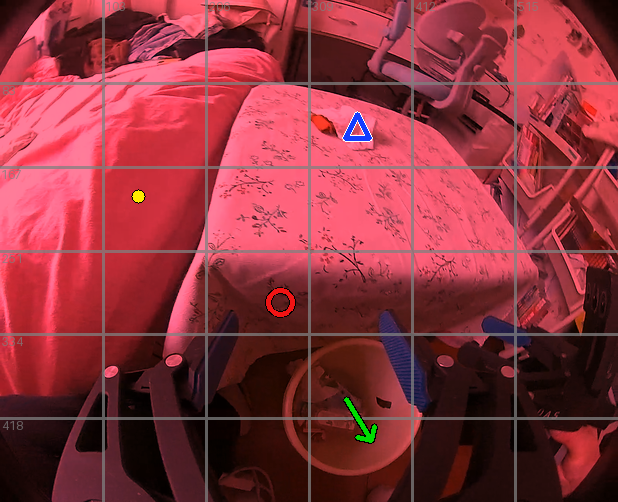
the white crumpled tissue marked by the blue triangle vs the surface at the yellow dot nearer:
the surface at the yellow dot
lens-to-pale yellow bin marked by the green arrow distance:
32.3 centimeters
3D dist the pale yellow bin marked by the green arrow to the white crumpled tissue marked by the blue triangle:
55.5 centimeters
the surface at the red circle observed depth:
21.4 centimeters
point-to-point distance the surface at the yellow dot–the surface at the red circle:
18.5 centimeters
